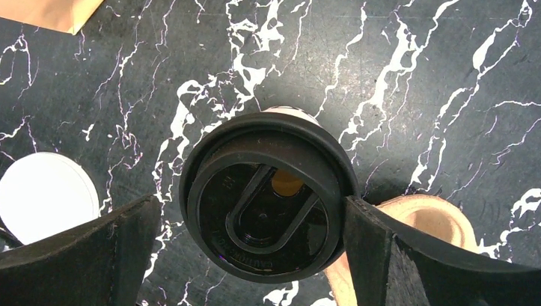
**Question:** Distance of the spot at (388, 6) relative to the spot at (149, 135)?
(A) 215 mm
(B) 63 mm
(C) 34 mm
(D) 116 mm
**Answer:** (A)

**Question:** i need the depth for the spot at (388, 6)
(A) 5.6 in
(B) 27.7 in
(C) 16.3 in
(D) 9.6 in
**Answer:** (D)

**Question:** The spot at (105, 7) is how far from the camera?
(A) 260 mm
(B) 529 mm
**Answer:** (A)

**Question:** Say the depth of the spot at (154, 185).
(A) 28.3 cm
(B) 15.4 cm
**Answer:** (A)

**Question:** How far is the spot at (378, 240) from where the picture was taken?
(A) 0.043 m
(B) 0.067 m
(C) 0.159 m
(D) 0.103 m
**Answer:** (D)

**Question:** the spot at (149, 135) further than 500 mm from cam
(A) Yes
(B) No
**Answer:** (B)

